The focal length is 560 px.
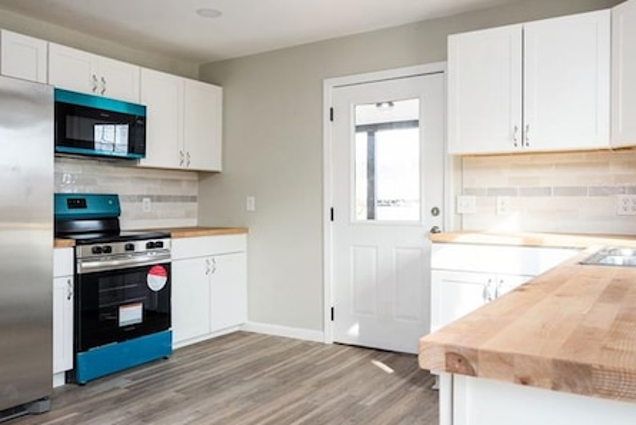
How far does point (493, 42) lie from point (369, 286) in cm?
189

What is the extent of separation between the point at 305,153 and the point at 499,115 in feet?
5.37

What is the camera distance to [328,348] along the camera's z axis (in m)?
4.17

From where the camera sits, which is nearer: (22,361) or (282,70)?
(22,361)

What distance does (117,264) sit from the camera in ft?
11.4

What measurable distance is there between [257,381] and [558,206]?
2.12m

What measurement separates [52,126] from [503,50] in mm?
2580

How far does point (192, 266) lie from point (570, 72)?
283cm

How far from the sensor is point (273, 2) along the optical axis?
343 centimetres

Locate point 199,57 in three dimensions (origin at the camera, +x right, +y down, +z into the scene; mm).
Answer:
(-1039, -1351, 4788)

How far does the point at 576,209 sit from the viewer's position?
3.37 m

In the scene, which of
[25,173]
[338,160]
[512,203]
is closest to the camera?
[25,173]

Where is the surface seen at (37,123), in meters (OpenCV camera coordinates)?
(-1.46, -0.46, 2.85)

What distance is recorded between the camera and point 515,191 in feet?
11.7

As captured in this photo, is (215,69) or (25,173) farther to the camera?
(215,69)

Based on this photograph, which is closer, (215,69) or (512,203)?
(512,203)

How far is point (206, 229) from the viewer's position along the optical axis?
14.6ft

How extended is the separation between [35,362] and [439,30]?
3.20m

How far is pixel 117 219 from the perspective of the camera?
3.97m

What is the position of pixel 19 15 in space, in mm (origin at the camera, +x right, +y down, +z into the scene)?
(-1968, -1299, 3565)

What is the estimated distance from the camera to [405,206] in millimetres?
3987

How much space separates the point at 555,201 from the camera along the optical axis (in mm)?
3435

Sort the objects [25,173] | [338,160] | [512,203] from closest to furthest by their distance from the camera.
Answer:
[25,173], [512,203], [338,160]
